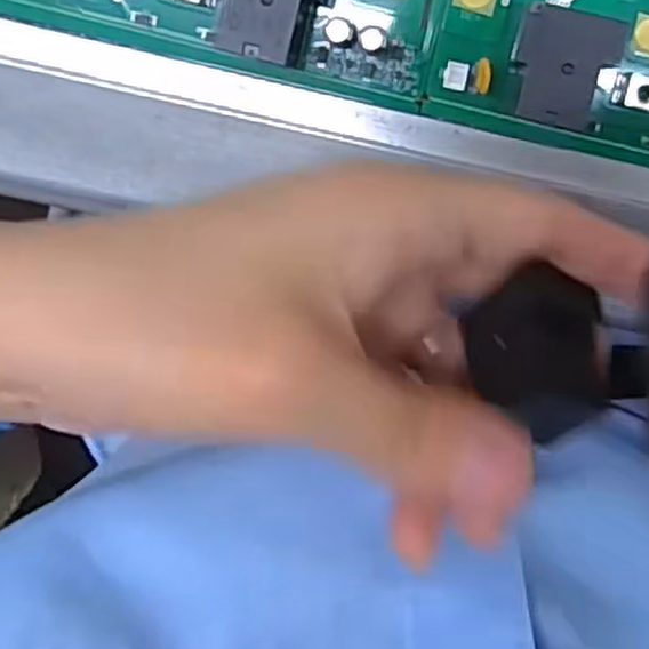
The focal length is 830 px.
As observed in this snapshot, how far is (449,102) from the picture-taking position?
0.767 feet

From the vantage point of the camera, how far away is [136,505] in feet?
0.740

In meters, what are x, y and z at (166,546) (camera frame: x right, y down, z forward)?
(-0.036, 0.051, 0.221)

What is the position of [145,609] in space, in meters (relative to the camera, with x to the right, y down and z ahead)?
(-0.038, 0.062, 0.211)

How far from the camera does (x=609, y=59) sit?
20.7 centimetres

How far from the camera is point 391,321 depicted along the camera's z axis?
0.194 metres

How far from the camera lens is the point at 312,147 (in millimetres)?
229

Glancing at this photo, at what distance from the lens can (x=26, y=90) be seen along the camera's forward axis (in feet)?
0.768

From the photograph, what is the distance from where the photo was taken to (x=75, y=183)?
240 millimetres

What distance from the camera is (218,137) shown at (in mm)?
231

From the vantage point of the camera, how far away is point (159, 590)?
21.4cm
